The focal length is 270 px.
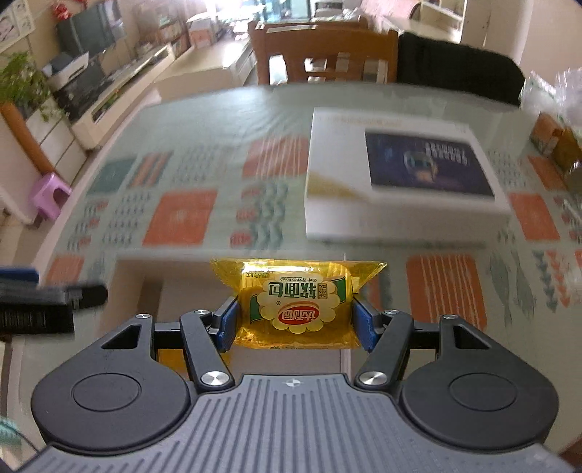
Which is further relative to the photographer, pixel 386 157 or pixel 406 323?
pixel 386 157

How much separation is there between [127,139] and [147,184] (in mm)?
213

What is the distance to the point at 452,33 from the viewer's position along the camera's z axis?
1078 millimetres

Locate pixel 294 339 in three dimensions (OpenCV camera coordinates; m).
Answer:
(-0.001, 0.048, 0.117)

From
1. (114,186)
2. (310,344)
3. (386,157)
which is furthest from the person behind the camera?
(114,186)

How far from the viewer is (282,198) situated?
0.367m

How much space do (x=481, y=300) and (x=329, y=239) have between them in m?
0.205

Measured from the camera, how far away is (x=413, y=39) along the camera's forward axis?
0.529 metres

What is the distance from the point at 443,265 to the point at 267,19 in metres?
4.384

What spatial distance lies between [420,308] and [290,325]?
208 millimetres

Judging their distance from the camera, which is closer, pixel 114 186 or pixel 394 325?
pixel 394 325

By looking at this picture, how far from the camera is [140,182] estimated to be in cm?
42.0

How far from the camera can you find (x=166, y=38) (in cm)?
268.6

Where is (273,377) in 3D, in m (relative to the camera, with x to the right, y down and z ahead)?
(-0.005, 0.034, 0.058)

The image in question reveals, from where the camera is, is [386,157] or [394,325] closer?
[394,325]

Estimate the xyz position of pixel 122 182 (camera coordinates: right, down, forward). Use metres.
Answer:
(-0.324, -0.097, 0.427)

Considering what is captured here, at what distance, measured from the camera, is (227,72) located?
5.698ft

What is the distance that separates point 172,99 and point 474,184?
693mm

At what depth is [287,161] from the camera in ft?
1.339

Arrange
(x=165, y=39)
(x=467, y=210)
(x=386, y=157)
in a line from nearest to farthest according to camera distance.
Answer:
1. (x=467, y=210)
2. (x=386, y=157)
3. (x=165, y=39)

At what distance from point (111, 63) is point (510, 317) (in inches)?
145.24

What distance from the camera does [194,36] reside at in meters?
2.011

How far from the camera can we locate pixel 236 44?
6.592ft
